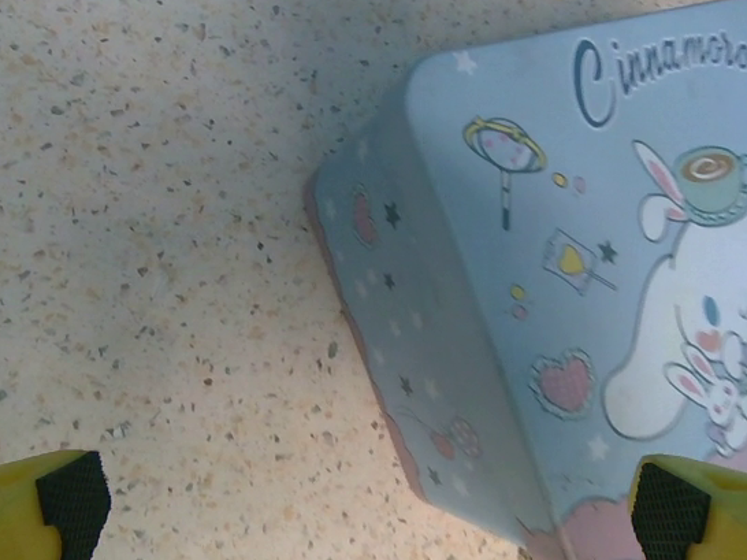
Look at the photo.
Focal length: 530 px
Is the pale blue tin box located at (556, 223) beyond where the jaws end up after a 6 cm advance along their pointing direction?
No
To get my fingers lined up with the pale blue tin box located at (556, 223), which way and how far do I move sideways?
Right by 1.7 in
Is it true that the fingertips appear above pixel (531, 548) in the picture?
Yes
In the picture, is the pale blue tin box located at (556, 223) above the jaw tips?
Yes
